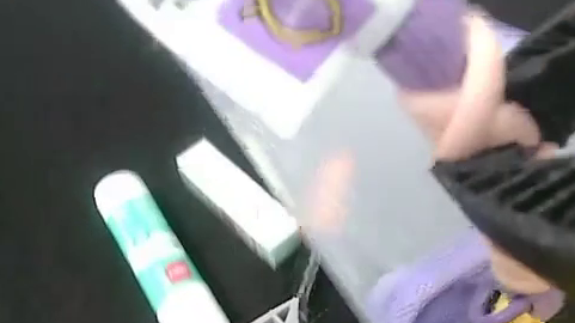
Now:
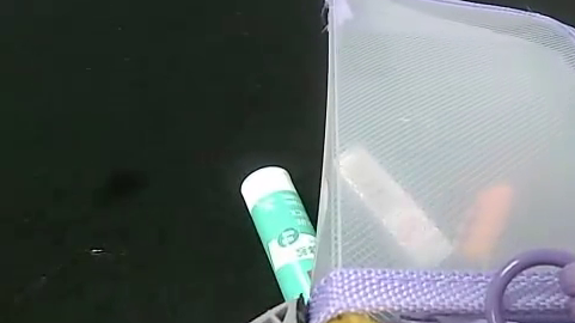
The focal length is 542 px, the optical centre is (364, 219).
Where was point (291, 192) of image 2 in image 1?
[146, 198]
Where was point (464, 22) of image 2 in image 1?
hidden
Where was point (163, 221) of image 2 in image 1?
[28, 244]
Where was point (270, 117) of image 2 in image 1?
[124, 128]
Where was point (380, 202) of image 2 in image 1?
[231, 192]
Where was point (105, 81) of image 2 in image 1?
out of view
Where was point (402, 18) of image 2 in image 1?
hidden
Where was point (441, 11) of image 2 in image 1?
hidden
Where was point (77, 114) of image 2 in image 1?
out of view
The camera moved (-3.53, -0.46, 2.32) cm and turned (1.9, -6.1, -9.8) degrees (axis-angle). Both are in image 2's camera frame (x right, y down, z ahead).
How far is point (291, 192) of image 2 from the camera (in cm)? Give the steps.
Same point in image 1: (146, 198)
Lens distortion: small
Without the rotation = (146, 198) rotated by (-1.9, 6.1, 9.8) degrees = (215, 186)
Shift in x = 215 - 291 = -76 px
Pixels from centre = 215 - 364 = -149 px
Depth = (focal length * move right - pixels from centre * move ahead) / shift = (542 * (-3.53) - (-149) * 2.32) / (-76) = (-1913.26 - (-345.68)) / (-76) = -1567.58 / (-76) = 20.6 cm
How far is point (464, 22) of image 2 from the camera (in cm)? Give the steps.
Same point in image 1: hidden, so can't triangulate
Estimated depth ~ 28.3 cm
